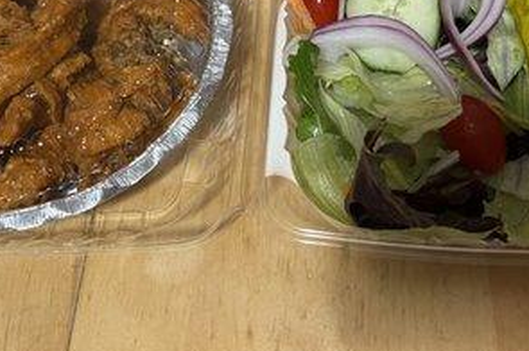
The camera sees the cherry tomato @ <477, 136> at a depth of 480 mm.
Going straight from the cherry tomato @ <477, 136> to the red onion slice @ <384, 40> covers 56 mm.
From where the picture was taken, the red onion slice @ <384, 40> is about 497 mm away.
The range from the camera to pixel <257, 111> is 517 mm.
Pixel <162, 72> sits 526 mm from the camera.
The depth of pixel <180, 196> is 501 mm.
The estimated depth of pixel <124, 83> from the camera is 518 mm.
